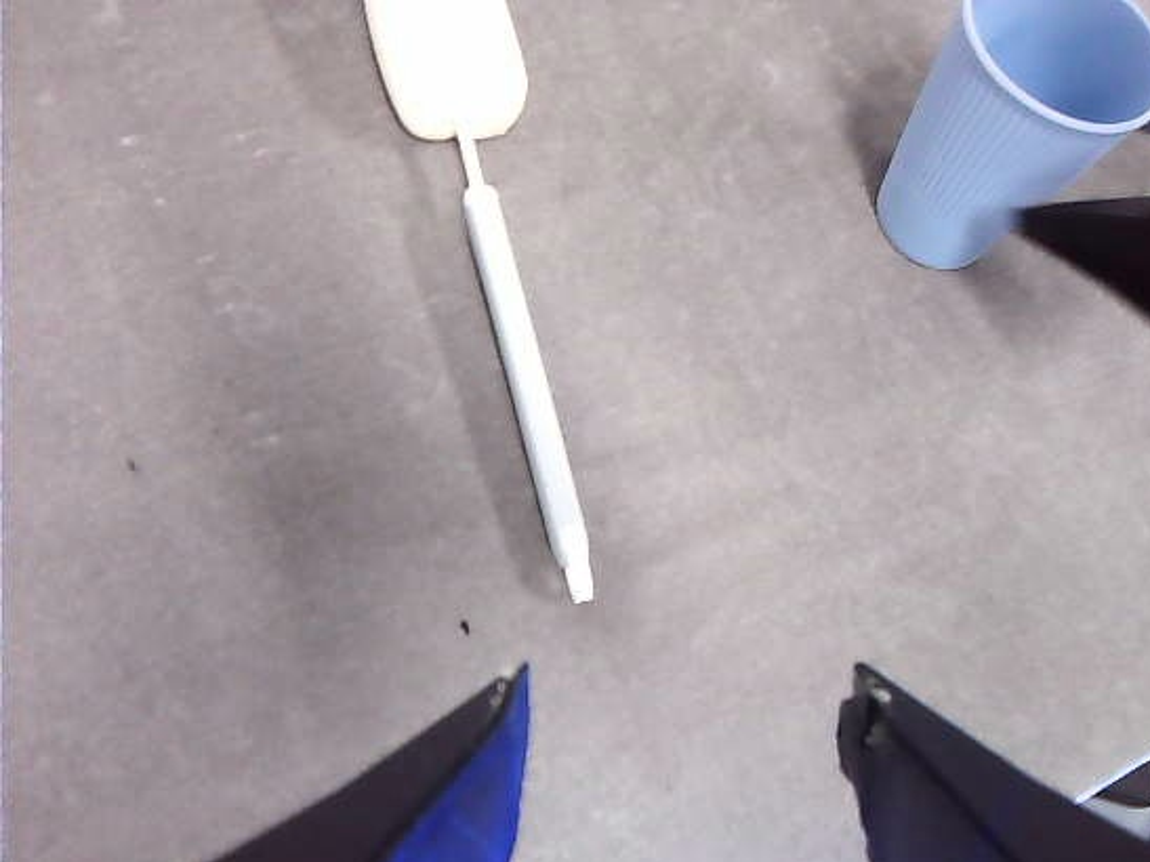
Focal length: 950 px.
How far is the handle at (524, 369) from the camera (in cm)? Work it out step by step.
Real size ≈ 16.6 cm
Endpoints: (475, 183), (584, 596)
Size in pixels = √((584 − 475)² + (596 − 183)²) = 427 px
Distance from the camera = focal length × real size ÷ size in pixels = 950 × 16.6 ÷ 427 = 36.9 cm
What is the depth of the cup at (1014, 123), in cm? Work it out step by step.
Real size ≈ 7.3 cm
Endpoints: (947, 39), (1063, 185)
Size in pixels = √((1063 − 947)² + (185 − 39)²) = 186 px
Distance from the camera = focal length × real size ÷ size in pixels = 950 × 7.3 ÷ 186 = 37.3 cm
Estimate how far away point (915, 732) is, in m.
0.107
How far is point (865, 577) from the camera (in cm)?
37.7
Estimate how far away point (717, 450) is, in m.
0.381
